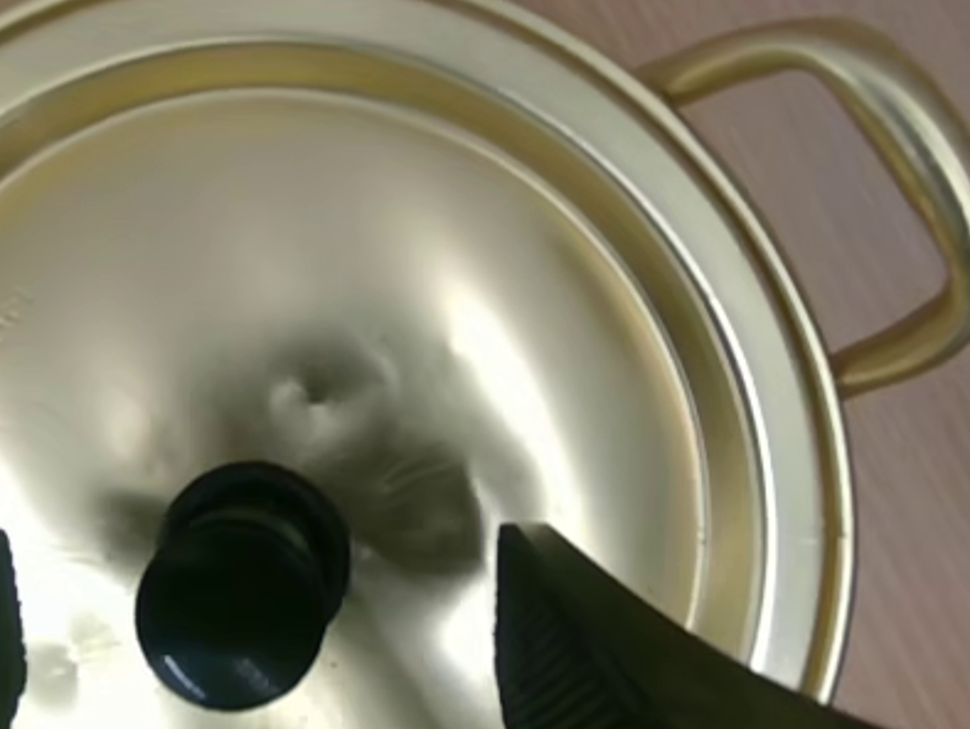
Of the two upright gridlines in a rule-of-thirds overlay, which one, right or left, is closer to the round gold handle?
=> right
If you walked around to the far side and faced the camera, would the shiny gold lid be on your left or right relative to the round gold handle?
=> right
Turned upside down by a half turn, would the image show the shiny gold lid in its right half?
=> yes
